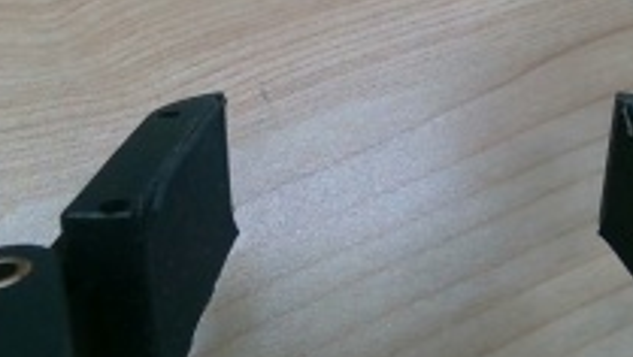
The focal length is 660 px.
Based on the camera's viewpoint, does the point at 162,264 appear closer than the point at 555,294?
Yes

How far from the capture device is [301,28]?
0.15m

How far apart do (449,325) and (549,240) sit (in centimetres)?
2.7

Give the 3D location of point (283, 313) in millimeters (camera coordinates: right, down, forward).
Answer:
(-6, 23, 120)

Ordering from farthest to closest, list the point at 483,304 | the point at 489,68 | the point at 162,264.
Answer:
the point at 489,68 > the point at 483,304 > the point at 162,264

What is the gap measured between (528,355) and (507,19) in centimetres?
7.7

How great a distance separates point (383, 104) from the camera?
140 mm

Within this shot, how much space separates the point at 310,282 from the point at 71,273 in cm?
5.8

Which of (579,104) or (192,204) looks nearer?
(192,204)

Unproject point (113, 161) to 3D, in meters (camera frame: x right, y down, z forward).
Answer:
(-0.024, -0.002, 0.080)

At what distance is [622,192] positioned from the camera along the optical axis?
9.3 centimetres

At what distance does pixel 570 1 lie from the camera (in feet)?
0.51

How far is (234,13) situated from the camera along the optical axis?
0.15 metres

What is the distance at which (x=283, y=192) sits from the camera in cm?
13.0

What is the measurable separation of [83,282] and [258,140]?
67 millimetres

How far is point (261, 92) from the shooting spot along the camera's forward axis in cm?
13.9

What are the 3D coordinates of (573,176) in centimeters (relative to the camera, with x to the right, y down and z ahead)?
(5.4, 0.0, 13.4)

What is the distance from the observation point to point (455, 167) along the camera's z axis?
0.13m

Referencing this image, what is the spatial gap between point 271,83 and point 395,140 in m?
0.03

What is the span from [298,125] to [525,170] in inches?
1.88

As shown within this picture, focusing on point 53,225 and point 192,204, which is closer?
point 192,204

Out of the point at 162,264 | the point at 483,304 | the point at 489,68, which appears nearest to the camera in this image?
the point at 162,264

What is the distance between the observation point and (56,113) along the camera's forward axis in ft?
0.44
